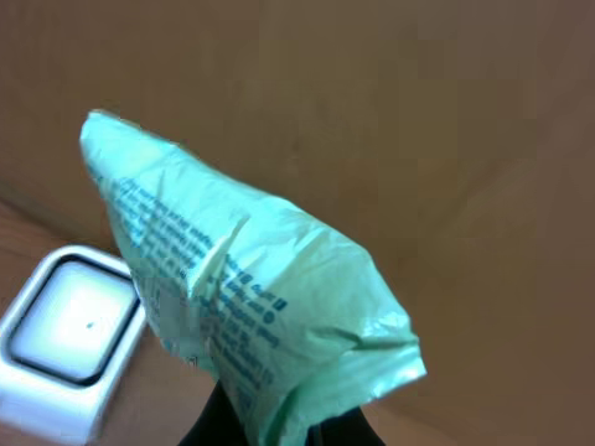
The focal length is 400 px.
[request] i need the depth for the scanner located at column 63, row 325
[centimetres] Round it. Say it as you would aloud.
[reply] twenty-nine centimetres
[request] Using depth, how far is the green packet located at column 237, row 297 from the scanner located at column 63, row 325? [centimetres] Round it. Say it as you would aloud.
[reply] twenty-seven centimetres
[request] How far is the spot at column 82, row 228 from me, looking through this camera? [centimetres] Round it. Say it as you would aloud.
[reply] forty-one centimetres
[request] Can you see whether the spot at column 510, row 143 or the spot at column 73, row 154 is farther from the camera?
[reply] the spot at column 73, row 154
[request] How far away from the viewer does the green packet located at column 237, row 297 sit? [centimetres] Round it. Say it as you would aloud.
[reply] eight centimetres
